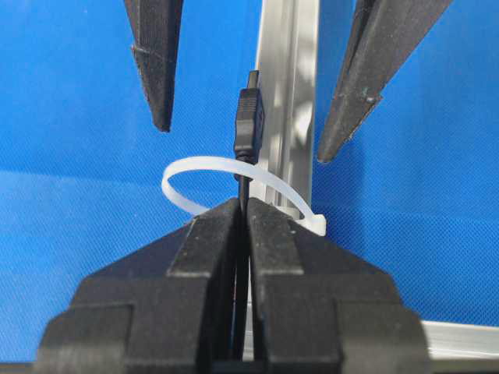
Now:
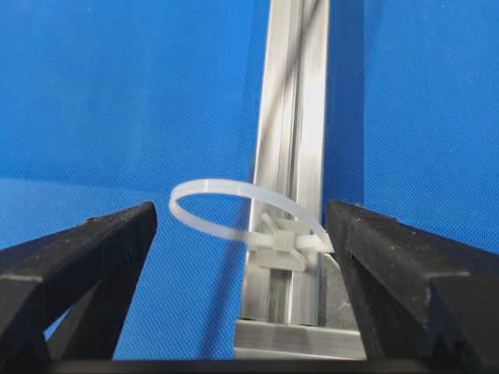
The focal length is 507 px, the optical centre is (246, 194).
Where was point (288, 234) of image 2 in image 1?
hidden
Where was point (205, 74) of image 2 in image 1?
[198, 73]
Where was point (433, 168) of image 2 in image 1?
[421, 163]
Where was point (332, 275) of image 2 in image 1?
hidden
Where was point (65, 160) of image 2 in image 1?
[60, 153]
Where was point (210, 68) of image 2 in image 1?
[204, 67]
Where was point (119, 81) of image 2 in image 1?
[115, 79]
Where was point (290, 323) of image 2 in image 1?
hidden
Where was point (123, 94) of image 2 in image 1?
[118, 92]
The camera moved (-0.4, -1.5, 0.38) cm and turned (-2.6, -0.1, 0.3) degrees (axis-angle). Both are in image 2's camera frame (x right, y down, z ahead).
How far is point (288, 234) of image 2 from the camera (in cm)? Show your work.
Same point in image 1: hidden, so can't triangulate
Estimated depth ≈ 20.0 cm
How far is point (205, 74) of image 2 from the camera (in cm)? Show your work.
Same point in image 1: (198, 73)
Lens distortion: small
Corrected for the turn = (198, 73) rotated by (2.6, 0.1, -0.3) degrees = (198, 49)
Parallax in y = 49 − 74 = -25 px
Pixels from centre = 49 − 194 = -145 px
Depth = (focal length × move down − pixels from centre × move ahead) ÷ parallax = (507 × (-1.5) − (-145) × 0.38) ÷ (-25) = (-760.5 − (-55.1)) ÷ (-25) = -705.4 ÷ (-25) = 28.2 cm
